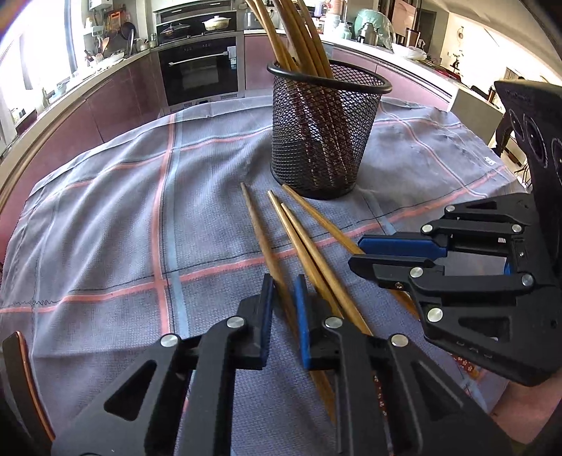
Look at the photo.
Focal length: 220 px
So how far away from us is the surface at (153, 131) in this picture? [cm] 22.0 centimetres
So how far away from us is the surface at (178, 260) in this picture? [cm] 13.2 centimetres
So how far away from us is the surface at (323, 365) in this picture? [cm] 6.4 centimetres
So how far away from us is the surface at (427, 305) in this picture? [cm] 7.5 centimetres
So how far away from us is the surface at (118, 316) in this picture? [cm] 10.2 centimetres
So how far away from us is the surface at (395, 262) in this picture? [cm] 10.6 centimetres
